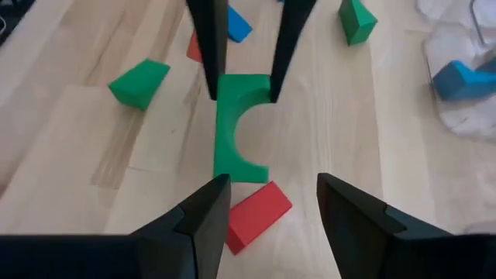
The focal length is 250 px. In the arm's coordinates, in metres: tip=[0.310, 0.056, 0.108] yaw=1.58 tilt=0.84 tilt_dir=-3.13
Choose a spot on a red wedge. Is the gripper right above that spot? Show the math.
Red wedge: at (257, 215)
Spot straight below the gripper: (262, 222)
Offset right in the image ≈ -0.004 m
Offset up in the image ≈ 0.005 m
Image right, in the arm's axes = (cos(yaw), sin(yaw)) = (cos(1.58), sin(1.58)) = (-0.009, 1.000)
Image up, in the arm's axes = (-sin(yaw), cos(yaw)) = (-1.000, -0.009)
Move = offset right × image right + offset up × image up = -0.004 × (-0.009, 1.000) + 0.005 × (-1.000, -0.009) = (-0.005, -0.004) m
Goal = tip + move = (0.310, 0.056) + (-0.005, -0.004) = (0.305, 0.052) m
Distance to move = √((-0.005)² + (-0.004)²) = 0.006 m
Lined up (within 0.02 m)? 0.006 < 0.02, so yes
